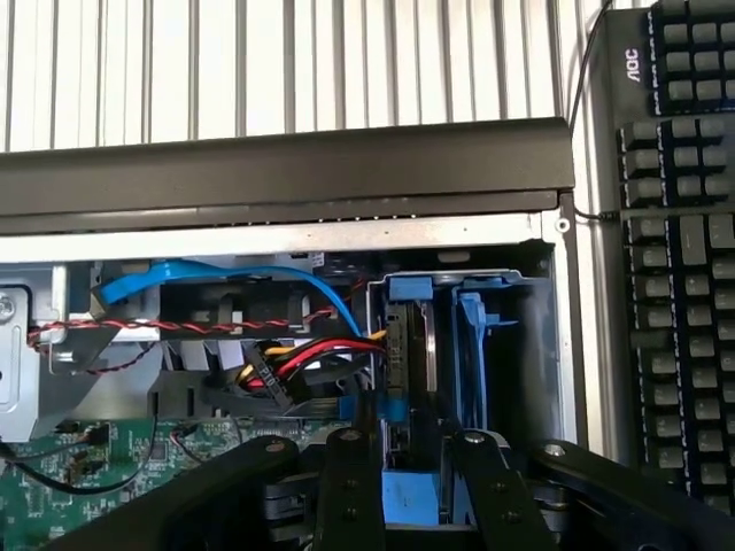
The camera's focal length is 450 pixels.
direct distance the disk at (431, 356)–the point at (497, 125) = 9.2 cm
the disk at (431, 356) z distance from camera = 18.2 cm
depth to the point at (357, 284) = 22.5 cm
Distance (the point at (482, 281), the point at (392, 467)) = 8.6 cm
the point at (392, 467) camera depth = 17.6 cm
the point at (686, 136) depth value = 28.7 cm
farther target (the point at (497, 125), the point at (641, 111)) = the point at (641, 111)
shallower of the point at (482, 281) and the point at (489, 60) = the point at (482, 281)
